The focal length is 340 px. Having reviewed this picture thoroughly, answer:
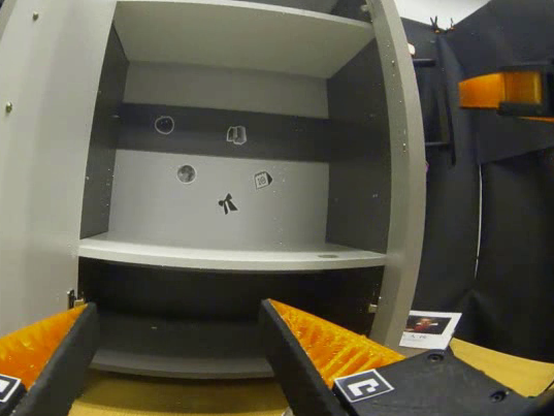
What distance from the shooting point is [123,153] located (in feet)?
2.038

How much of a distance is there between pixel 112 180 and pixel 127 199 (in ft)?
0.181

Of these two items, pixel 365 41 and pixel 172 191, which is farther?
pixel 172 191

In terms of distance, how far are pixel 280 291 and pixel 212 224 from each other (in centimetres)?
22.9

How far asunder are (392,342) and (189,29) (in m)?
0.668

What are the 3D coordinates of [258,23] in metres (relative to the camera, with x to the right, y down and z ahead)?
(-0.014, -0.349, 0.486)

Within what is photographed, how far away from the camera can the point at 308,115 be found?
29.02 inches

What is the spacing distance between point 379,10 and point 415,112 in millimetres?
213

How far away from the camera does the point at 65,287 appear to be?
1.016 ft

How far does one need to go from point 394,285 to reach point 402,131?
0.249 m

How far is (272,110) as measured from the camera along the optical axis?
2.329ft

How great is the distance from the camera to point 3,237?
0.171 m

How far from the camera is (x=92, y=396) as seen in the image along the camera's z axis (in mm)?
420

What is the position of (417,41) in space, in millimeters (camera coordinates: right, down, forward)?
(611, -694, 1092)

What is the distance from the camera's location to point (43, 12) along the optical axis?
0.169m

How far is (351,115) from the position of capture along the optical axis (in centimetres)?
64.2

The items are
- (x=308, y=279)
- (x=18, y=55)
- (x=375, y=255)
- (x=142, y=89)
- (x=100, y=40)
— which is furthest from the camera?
(x=308, y=279)

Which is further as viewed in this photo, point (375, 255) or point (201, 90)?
point (201, 90)

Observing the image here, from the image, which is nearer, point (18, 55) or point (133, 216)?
point (18, 55)

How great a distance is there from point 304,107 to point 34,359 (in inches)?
29.08

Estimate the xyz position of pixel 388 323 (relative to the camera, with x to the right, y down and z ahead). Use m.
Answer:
(0.177, 0.198, 0.456)

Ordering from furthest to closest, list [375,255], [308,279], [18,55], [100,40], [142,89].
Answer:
[308,279], [142,89], [375,255], [100,40], [18,55]

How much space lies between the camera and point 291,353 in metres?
0.117
